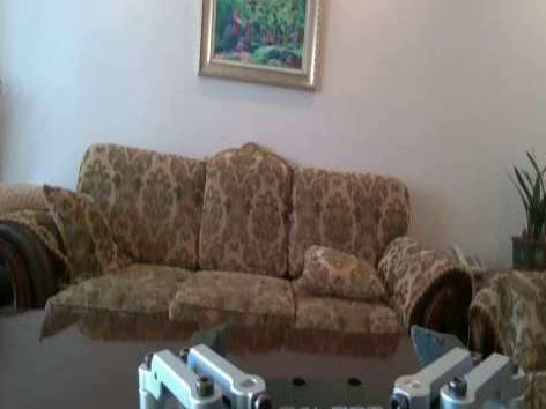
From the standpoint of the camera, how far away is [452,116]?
2569 mm

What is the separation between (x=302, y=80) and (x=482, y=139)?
1.33 metres

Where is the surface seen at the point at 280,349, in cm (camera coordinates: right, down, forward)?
(2.5, 33.0, 113.3)

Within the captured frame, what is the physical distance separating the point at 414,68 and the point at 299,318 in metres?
1.66

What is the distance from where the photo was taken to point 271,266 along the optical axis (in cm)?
223.5

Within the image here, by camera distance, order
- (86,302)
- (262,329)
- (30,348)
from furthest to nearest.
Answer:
1. (86,302)
2. (262,329)
3. (30,348)

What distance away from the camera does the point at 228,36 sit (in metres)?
2.53

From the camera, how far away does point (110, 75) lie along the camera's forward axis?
2551 mm

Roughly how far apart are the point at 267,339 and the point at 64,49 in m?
2.18

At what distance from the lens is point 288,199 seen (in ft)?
7.58

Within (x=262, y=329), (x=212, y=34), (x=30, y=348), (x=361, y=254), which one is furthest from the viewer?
(x=212, y=34)

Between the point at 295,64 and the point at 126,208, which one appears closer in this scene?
the point at 126,208

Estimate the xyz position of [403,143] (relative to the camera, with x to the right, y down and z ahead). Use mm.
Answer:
(915, -320, 2573)

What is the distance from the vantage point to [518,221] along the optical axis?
2594 millimetres

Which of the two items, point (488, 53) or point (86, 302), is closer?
point (86, 302)

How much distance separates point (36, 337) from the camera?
1107 mm

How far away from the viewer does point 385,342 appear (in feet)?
4.09

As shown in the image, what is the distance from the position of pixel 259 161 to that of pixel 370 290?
0.92 m

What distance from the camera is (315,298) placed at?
1.82 m

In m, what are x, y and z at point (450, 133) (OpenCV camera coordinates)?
(1.260, -0.379, 2.573)

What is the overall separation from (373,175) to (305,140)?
499 mm

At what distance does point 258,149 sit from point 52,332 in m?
1.55

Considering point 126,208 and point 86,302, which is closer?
point 86,302
